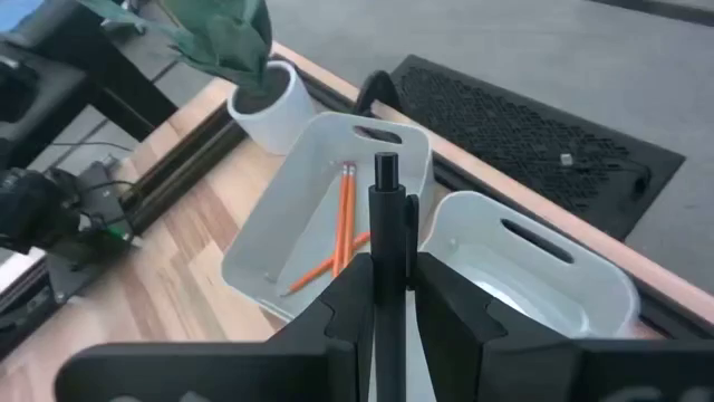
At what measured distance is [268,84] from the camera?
0.44 m

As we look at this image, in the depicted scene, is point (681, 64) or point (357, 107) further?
point (681, 64)

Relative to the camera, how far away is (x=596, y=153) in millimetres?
600

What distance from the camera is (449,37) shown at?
1725mm

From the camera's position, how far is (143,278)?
458 millimetres

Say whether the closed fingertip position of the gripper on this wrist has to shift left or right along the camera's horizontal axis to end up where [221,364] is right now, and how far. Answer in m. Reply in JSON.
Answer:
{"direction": "left", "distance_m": 0.024}

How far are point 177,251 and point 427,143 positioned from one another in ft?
1.13

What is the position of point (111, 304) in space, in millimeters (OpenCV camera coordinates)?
(-312, 128, 455)

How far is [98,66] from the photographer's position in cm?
73.5

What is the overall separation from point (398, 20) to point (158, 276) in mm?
1870

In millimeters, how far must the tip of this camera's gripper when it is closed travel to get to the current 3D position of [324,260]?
273

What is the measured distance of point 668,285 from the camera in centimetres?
26.0

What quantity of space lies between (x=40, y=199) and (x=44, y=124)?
1.239 feet

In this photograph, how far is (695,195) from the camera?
1.04 meters

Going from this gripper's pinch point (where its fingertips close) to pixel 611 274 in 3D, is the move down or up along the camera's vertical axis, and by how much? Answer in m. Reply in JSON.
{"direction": "down", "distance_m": 0.024}

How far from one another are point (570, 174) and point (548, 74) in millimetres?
1034

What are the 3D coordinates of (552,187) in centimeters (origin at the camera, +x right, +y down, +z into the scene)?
(32.6, -2.7, 60.4)

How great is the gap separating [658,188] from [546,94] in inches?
38.45

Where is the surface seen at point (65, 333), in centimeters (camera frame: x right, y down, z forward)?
(-37.2, 16.5, 45.7)

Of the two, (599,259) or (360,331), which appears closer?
(360,331)

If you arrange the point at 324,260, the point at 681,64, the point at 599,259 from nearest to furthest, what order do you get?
the point at 599,259
the point at 324,260
the point at 681,64

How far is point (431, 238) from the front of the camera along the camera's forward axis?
0.948ft

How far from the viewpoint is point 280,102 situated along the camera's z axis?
0.42m

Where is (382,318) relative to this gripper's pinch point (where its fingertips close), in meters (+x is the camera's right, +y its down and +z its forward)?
(-0.004, 0.015, -0.005)

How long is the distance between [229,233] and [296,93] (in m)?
0.19

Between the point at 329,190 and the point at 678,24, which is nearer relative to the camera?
the point at 329,190

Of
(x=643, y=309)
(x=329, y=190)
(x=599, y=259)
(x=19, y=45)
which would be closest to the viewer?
(x=599, y=259)
